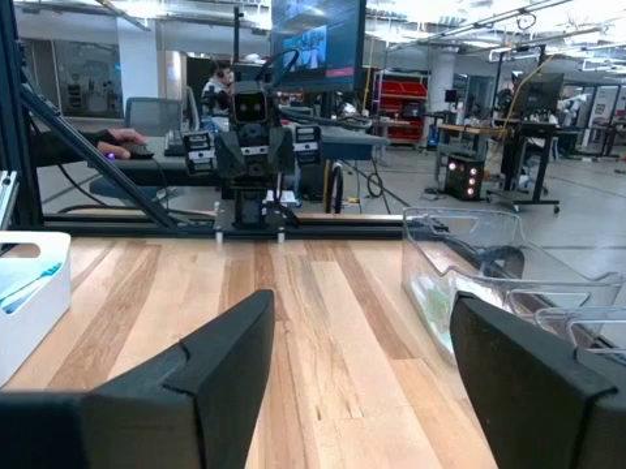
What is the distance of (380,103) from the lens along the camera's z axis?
5.119 m

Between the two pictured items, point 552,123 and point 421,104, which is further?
point 421,104

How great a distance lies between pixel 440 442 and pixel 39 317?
1.249ft

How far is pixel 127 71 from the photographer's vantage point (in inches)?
184.09

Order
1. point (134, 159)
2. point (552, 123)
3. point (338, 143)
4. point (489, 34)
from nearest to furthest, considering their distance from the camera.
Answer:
point (134, 159) < point (338, 143) < point (552, 123) < point (489, 34)

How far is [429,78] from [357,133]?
4347mm

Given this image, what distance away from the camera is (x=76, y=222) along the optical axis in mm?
747

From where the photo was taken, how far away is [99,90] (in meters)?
4.665

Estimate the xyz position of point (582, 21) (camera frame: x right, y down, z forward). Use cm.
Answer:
(318.2, -251.6, 488.5)

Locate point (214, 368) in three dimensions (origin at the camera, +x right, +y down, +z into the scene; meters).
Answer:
(-0.015, 0.021, 0.066)

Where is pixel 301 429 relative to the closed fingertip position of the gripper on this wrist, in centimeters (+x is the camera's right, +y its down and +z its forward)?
(-2.2, 13.3, 22.0)

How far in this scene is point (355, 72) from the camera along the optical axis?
0.984 meters

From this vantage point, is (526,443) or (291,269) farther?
(291,269)

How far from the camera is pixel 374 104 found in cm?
513.2

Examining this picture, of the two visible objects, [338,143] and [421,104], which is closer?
[338,143]

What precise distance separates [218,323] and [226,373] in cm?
1.6

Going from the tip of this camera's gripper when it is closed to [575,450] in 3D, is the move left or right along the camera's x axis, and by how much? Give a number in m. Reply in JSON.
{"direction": "right", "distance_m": 0.025}

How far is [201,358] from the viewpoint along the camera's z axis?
0.226 ft

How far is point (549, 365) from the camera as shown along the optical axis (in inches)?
2.59

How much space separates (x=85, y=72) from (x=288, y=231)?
15.886ft

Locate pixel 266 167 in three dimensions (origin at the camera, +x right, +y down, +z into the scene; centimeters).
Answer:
(-6.3, -9.1, 57.9)

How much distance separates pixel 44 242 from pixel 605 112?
6380 mm

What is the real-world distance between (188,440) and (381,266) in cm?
62.2

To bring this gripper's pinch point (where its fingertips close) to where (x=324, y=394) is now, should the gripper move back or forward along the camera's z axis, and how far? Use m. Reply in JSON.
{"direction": "forward", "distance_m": 0.262}

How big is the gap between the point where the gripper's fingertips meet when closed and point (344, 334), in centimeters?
37.2

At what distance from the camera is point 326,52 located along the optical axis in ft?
3.478

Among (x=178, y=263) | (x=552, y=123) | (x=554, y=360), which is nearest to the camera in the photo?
(x=554, y=360)
